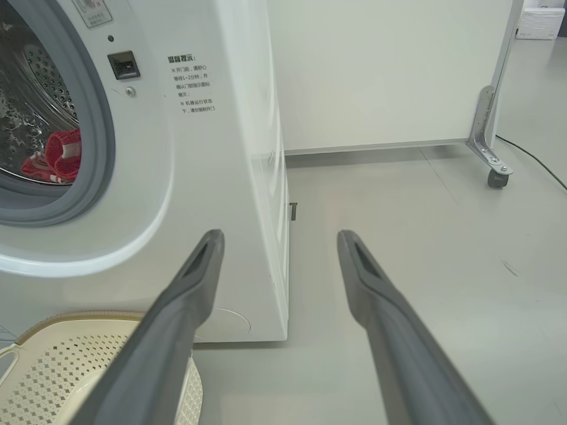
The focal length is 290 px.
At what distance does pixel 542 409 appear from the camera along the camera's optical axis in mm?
355

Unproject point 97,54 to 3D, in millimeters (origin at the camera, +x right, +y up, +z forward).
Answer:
(-147, 125, 225)

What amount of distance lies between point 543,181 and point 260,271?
2.716 feet

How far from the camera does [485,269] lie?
557mm

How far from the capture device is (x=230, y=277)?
0.36 m

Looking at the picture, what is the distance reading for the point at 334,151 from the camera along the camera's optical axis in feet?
2.90

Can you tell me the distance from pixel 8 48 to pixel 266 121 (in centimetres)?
50.9

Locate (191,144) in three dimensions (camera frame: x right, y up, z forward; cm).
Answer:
(-8.1, 6.0, 25.3)

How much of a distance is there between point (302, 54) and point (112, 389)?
810 mm

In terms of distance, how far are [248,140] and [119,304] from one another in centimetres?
31.0

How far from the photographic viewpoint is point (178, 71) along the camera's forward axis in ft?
0.72

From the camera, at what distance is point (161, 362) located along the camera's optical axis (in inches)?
2.28

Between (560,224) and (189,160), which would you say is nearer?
(189,160)

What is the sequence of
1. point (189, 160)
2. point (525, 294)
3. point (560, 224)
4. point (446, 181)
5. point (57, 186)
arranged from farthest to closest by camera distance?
point (446, 181) → point (560, 224) → point (525, 294) → point (57, 186) → point (189, 160)

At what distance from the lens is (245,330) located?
43.2 centimetres

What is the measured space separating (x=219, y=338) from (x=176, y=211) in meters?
0.26

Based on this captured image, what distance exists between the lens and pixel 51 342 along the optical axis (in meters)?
0.39

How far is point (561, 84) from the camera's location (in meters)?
1.35

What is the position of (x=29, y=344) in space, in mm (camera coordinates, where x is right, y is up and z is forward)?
(-356, -184, 363)

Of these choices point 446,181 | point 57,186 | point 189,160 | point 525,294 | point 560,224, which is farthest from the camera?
point 446,181

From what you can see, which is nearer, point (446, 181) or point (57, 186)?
point (57, 186)

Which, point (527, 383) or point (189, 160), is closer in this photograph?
point (189, 160)

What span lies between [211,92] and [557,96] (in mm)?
1603
